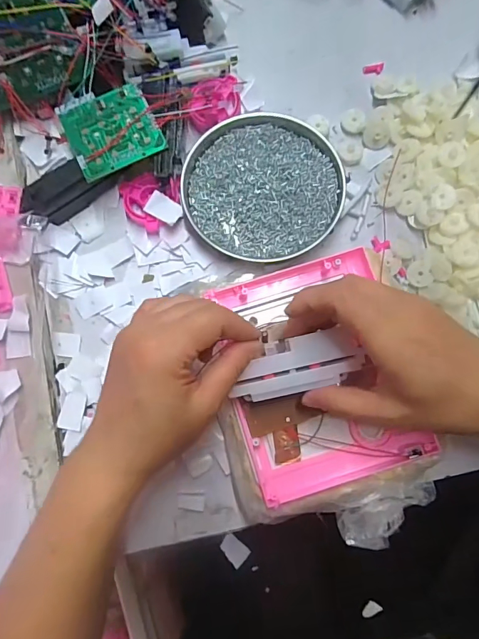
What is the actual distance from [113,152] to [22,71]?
10.4cm

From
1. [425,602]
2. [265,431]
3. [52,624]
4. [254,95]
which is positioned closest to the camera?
[52,624]

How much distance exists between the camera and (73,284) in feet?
1.188

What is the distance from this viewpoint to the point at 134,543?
32.5 centimetres

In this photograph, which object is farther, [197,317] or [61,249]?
[61,249]

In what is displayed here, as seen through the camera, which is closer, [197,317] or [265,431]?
[197,317]

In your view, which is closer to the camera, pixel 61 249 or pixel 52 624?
pixel 52 624

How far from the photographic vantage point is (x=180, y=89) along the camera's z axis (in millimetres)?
348

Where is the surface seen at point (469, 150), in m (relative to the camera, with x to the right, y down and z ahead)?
(0.202, -0.148, 0.363)

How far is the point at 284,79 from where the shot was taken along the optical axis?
40.5 centimetres

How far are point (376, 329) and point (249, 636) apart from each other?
1.069ft

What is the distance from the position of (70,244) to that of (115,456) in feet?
0.703

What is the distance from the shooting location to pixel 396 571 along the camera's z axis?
0.359 meters

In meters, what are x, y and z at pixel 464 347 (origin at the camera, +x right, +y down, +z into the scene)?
(0.127, 0.016, 0.235)

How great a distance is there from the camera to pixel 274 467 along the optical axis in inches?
12.17

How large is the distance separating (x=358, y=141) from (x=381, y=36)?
0.118 meters

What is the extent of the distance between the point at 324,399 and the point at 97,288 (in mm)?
216

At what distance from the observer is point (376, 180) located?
37.6 centimetres

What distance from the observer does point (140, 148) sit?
1.128 feet

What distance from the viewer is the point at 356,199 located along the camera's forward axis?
0.373 metres

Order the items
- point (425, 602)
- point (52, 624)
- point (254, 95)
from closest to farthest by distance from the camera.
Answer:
1. point (52, 624)
2. point (425, 602)
3. point (254, 95)

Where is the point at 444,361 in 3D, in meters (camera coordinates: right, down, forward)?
(0.113, 0.023, 0.228)

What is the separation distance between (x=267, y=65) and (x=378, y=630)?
51.9 centimetres
